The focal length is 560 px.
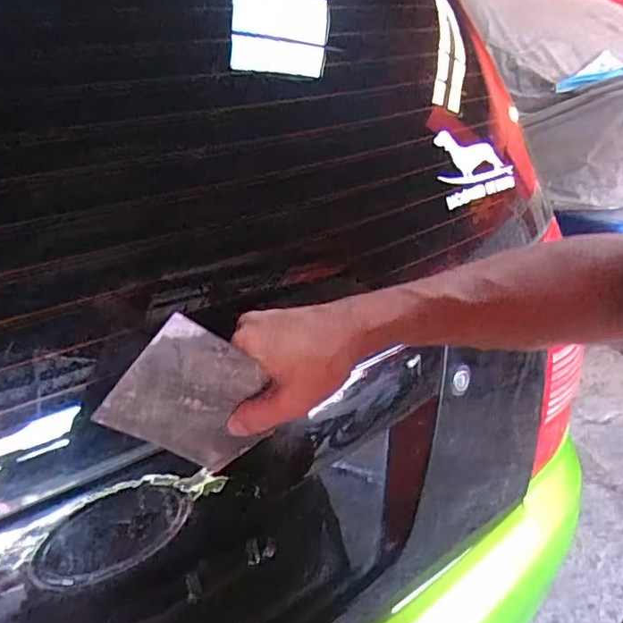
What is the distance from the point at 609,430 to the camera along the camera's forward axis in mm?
2171

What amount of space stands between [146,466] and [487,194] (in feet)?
1.550

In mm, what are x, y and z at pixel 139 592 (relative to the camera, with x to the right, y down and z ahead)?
(-150, 245, 487)

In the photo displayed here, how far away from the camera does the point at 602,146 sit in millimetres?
2348

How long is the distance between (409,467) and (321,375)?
27.8 cm

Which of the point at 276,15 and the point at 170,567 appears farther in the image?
the point at 276,15

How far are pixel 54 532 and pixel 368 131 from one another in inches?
17.45

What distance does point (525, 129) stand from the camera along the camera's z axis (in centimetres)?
253.1

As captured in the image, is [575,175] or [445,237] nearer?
[445,237]

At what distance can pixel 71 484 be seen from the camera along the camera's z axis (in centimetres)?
38.7

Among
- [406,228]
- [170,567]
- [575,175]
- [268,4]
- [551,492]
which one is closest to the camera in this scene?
[170,567]

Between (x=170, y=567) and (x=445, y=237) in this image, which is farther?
(x=445, y=237)

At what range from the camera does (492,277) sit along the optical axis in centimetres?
40.2

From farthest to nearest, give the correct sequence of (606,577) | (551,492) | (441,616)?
(606,577)
(551,492)
(441,616)

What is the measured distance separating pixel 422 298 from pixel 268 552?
1.042 ft

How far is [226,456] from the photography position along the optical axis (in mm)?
429

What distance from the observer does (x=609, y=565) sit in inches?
64.51

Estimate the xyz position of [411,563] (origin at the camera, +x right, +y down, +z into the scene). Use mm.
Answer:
(126, 317, 695)

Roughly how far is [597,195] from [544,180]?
226mm

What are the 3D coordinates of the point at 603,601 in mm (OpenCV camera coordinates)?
(797, 793, 1501)

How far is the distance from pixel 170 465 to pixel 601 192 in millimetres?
2460

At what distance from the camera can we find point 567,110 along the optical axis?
2509 millimetres

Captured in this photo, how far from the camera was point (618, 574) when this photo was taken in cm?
160.0
